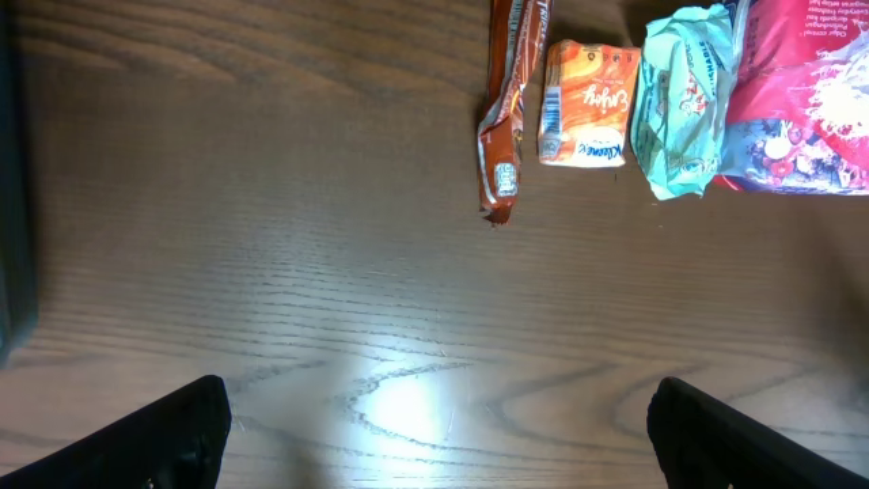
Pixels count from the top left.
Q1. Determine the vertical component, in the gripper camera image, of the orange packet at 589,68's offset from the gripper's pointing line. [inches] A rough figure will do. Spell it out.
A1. Two inches up

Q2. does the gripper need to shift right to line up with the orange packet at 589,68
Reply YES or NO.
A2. YES

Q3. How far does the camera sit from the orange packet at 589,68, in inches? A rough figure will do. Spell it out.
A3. Ten inches

